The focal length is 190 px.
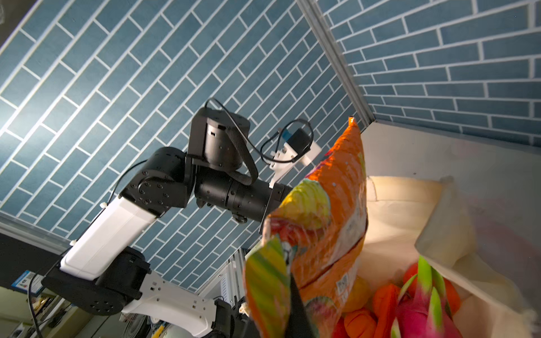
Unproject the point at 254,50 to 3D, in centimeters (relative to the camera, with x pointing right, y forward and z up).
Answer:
(-6.1, 58.1, 36.0)

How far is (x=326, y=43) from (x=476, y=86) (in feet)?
1.338

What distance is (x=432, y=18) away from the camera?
368mm

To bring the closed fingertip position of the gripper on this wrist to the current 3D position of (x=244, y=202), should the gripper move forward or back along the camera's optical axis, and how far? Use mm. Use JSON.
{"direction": "forward", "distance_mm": 154}

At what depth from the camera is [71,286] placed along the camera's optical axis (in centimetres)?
27.4

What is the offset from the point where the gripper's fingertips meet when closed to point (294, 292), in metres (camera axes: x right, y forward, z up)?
(0.009, -0.018, 0.007)

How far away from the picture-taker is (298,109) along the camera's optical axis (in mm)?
688

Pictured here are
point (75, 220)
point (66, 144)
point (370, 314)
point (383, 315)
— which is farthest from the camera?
point (75, 220)

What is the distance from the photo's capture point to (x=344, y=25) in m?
0.542

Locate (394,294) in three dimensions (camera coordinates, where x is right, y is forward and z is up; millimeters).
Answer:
(203, 324, -187)

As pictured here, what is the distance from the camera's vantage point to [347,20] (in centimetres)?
52.5

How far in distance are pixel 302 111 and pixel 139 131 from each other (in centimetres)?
52.6

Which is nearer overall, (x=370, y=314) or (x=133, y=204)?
(x=133, y=204)

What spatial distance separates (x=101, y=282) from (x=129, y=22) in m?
0.548

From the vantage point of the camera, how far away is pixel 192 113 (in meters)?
0.586

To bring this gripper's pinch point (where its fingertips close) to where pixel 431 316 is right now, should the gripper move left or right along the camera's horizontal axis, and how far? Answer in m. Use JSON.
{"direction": "right", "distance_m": 0.203}

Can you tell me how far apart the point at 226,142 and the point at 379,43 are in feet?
1.705

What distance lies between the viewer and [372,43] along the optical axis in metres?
0.515

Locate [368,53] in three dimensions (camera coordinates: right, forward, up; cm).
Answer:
(27.1, 55.2, 33.4)

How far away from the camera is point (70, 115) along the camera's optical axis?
0.497 metres

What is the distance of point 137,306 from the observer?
1.114ft

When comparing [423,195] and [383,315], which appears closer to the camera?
[423,195]

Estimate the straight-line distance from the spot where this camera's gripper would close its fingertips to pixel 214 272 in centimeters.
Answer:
84.5

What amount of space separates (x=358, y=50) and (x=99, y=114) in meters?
0.755

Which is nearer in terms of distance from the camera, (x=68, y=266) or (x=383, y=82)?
(x=68, y=266)

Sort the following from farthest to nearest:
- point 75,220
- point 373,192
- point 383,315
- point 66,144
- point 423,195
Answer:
point 75,220 > point 66,144 > point 383,315 > point 373,192 > point 423,195

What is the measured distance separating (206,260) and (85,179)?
477 millimetres
